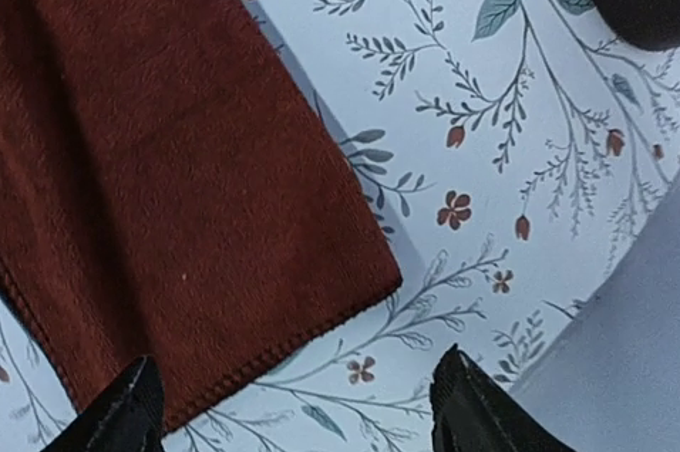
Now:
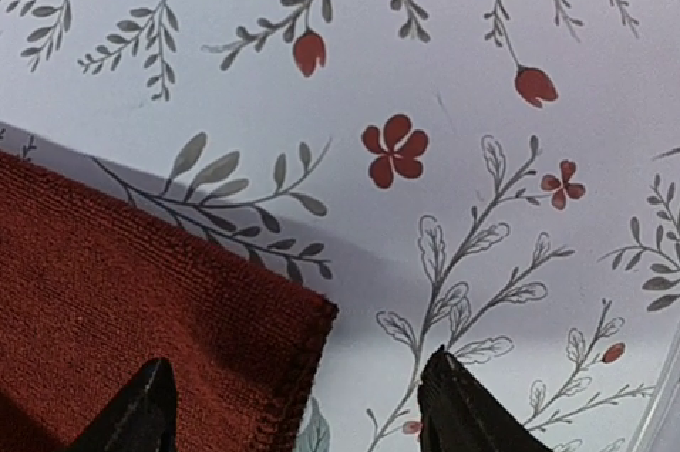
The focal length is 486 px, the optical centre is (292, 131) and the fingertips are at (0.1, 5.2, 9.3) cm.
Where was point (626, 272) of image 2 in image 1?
[497, 347]
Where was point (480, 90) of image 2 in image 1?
[503, 211]
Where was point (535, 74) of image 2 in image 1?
[526, 223]
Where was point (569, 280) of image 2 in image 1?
[474, 331]
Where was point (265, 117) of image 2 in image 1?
[417, 149]
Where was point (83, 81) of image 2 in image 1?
[342, 47]
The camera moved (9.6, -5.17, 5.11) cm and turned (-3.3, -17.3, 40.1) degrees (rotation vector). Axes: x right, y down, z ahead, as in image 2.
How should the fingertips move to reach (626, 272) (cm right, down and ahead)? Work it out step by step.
In image 1: (497, 347)
Lens distortion: too large to triangulate
Depth ≈ 10.8 cm
Right of the camera ≈ 9.2 cm
Down from the camera ≈ 3.9 cm
From the fingertips = (right, down, depth) - fingertips = (9.2, 3.9, 10.8) - (0.1, 5.2, 9.3) = (9.1, -1.3, 1.5) cm
If I closed now, would that point be between the fingertips? no
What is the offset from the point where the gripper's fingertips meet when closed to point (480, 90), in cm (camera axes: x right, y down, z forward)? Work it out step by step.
In image 1: (503, 211)
Lens distortion: too large to triangulate
Depth ≈ 11.1 cm
Right of the camera ≈ 4.5 cm
Down from the camera ≈ -1.0 cm
From the fingertips = (right, down, depth) - fingertips = (4.5, -1.0, 11.1) - (0.1, 5.2, 9.3) = (4.4, -6.2, 1.8) cm
If I closed now, would that point be between the fingertips? no
